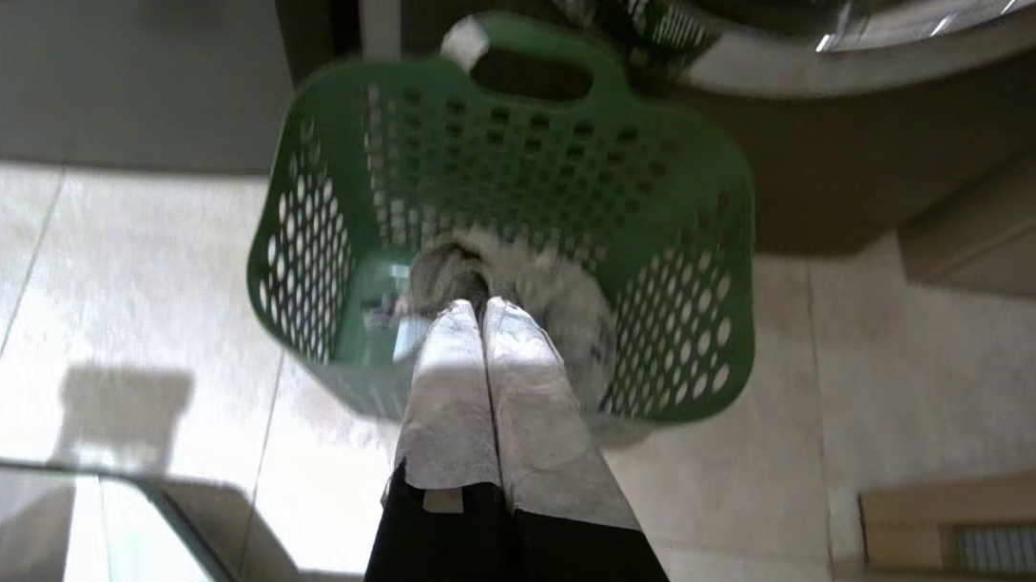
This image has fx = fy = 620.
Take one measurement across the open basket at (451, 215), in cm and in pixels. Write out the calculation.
Actual size ≈ 39.4 cm
Opposite edges: (263, 213), (753, 220)
Size in pixels = sqrt((753 - 263)^2 + (220 - 213)^2) = 490 px
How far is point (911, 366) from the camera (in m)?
0.794
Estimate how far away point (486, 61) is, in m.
0.502
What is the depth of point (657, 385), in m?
0.599
